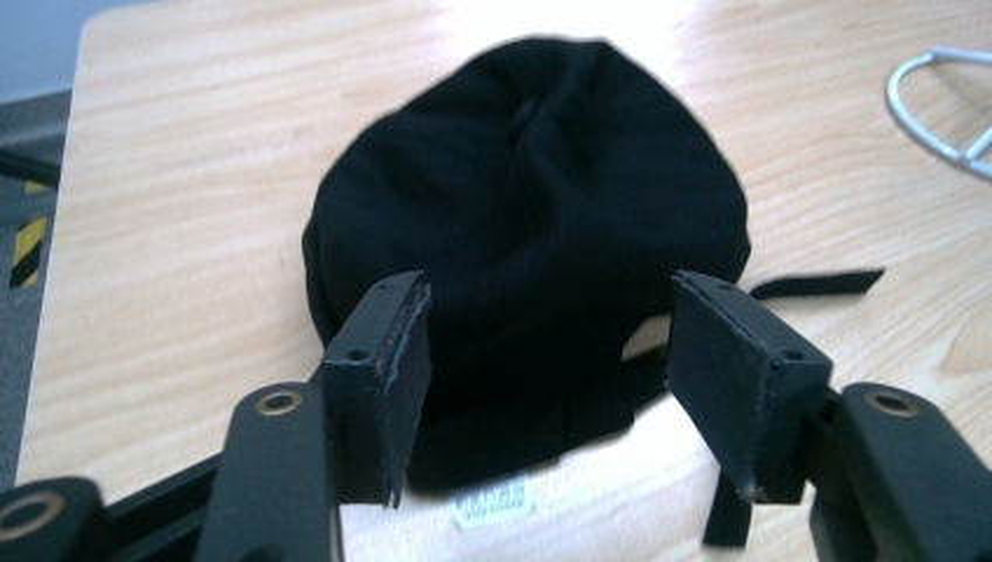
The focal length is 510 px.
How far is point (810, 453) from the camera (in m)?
0.069
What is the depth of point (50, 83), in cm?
102.9
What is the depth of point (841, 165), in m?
0.284
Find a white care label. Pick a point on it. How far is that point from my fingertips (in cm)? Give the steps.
Where the fingertips would meet: pixel (541, 290), depth ≈ 11.2 cm
White care label: pixel (487, 504), depth ≈ 18.0 cm
Forward = object depth - fingertip depth = 18.0 - 11.2 = 6.8 cm
Right of the fingertips ≈ -1.3 cm
Down from the fingertips ≈ 7.7 cm
Straight-line distance = sqrt(forward^2 + right^2 + down^2) = sqrt(6.8^2 + (-1.3)^2 + 7.7^2) = 10.4 cm
